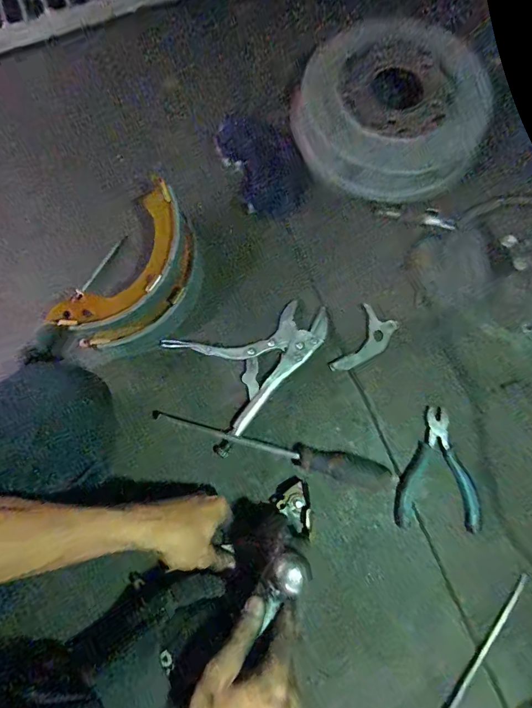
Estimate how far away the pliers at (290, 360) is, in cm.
52.5
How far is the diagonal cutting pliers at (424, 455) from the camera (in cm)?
49.2
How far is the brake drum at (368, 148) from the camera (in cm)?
55.0
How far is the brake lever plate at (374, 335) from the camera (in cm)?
53.0
